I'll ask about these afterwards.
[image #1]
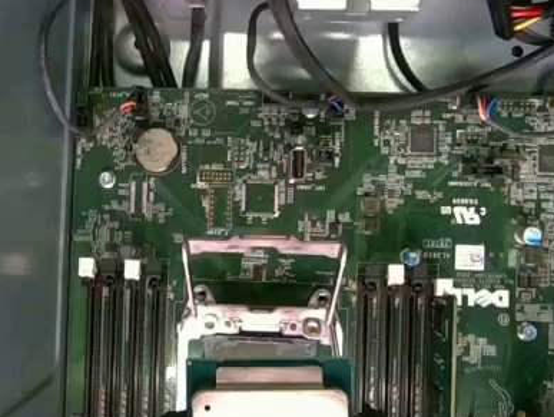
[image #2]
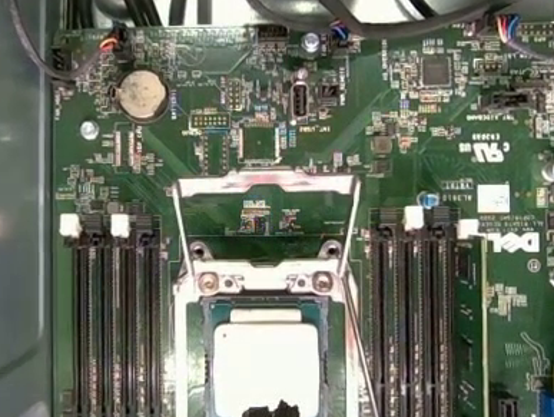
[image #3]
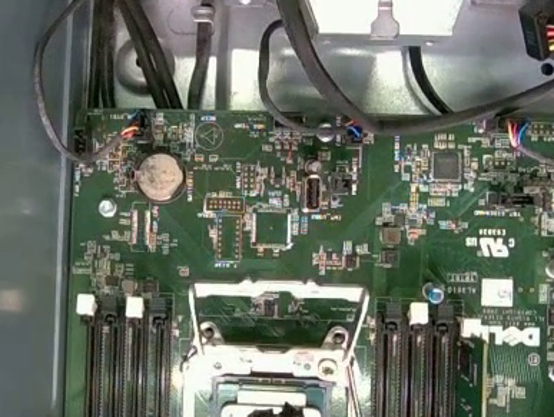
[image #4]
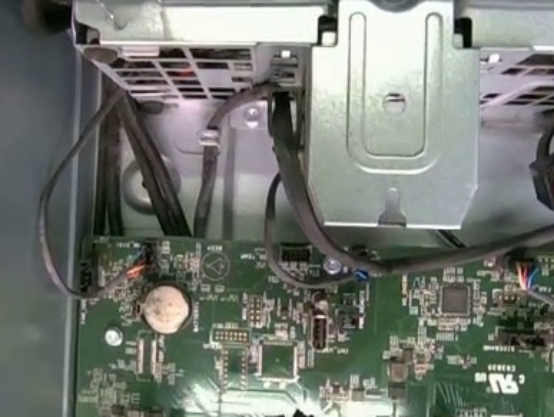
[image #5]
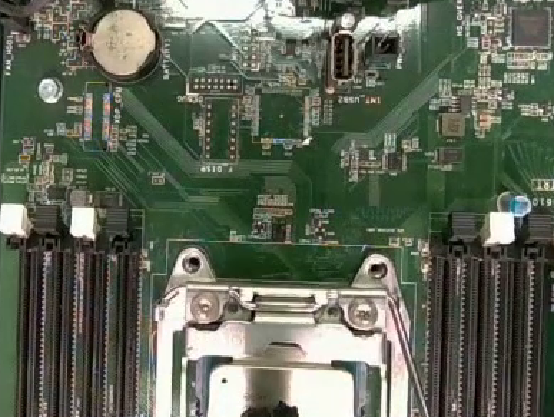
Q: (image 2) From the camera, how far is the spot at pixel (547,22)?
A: 24.3 centimeters
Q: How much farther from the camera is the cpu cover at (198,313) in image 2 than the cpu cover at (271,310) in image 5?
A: 6.8 centimeters
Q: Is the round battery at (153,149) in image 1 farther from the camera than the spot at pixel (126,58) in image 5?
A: Yes
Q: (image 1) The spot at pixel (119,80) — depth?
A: 28.0 centimeters
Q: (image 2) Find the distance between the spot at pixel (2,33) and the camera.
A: 19.3 centimeters
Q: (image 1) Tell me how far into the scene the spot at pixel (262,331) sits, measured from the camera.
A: 25.9 centimeters
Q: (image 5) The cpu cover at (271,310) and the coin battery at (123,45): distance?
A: 9.0 centimeters
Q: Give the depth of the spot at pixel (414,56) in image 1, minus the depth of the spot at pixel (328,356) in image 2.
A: 4.3 centimeters
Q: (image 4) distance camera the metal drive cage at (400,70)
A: 16.6 centimeters
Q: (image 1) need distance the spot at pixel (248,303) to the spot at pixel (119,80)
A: 12.8 centimeters
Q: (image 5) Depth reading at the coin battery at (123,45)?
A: 16.5 centimeters
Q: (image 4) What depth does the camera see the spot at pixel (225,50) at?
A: 17.7 centimeters
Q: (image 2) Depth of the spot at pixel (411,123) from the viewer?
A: 24.1 centimeters
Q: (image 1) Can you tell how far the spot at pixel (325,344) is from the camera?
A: 26.2 centimeters
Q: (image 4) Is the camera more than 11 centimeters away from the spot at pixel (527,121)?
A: Yes
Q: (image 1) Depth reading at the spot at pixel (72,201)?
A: 26.1 centimeters
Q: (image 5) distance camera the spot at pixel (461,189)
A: 17.6 centimeters
